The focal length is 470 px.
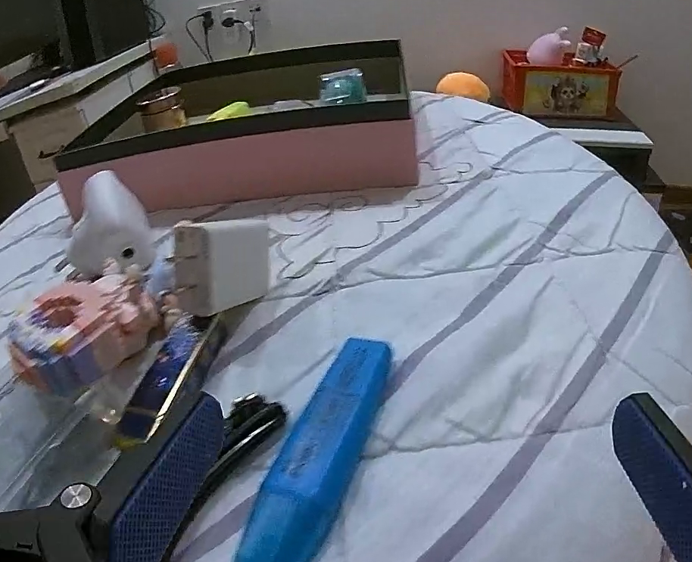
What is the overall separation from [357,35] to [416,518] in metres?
1.432

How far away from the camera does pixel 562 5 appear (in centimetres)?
112.7

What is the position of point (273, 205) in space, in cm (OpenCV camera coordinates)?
(-4.8, -4.9, 30.2)

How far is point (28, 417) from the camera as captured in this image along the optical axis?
0.480 ft

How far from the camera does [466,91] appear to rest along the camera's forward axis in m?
1.091

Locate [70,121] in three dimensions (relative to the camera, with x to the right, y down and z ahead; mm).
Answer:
(-733, -397, 1010)

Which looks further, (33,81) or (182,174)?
(33,81)

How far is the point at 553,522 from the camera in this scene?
0.119 metres

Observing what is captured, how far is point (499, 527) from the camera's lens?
4.79 inches

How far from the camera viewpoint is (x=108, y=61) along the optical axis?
107.0 centimetres

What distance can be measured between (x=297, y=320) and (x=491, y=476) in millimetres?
112

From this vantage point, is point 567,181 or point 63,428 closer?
point 63,428

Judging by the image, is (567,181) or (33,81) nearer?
(567,181)

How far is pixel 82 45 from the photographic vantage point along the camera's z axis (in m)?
1.069

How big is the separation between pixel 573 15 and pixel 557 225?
1.321 metres

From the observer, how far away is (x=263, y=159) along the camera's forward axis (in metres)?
0.296

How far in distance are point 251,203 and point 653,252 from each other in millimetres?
250
